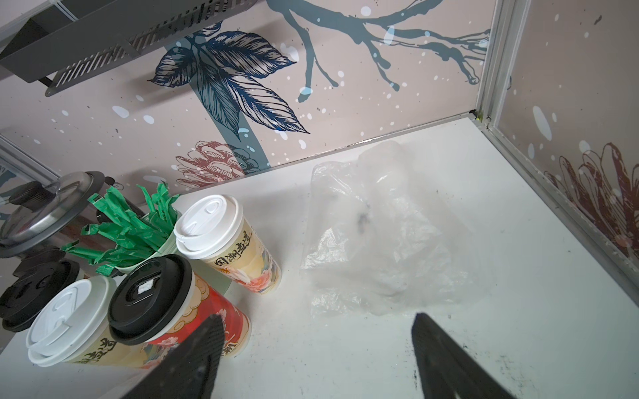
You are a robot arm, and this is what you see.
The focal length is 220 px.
Input: How far do the fingertips need to slide left or right to match up with the cups seen at [207, 303]?
Output: Left by 0.135 m
Input: if the hand moves 0.3 m straight ahead, does it still fall short of the cups seen at [207, 303]
Answer yes or no.
Output: No
